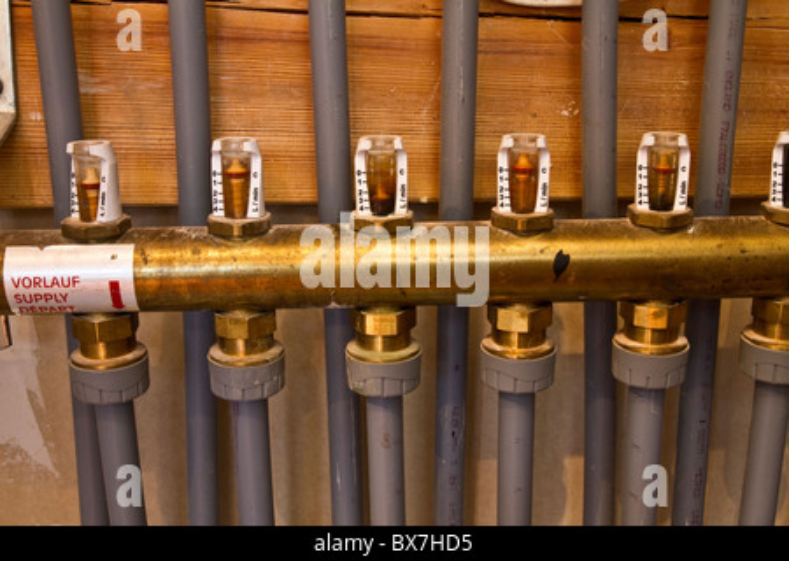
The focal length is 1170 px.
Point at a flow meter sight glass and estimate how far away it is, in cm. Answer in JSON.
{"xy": [523, 184], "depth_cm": 44.6}
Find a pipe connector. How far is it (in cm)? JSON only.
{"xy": [518, 347], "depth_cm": 46.4}
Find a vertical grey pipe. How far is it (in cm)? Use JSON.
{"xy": [640, 453], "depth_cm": 47.8}
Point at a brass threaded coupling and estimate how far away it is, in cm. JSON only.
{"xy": [106, 340], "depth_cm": 45.3}
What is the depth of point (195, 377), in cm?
49.5
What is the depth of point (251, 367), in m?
0.454
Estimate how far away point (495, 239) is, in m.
0.446
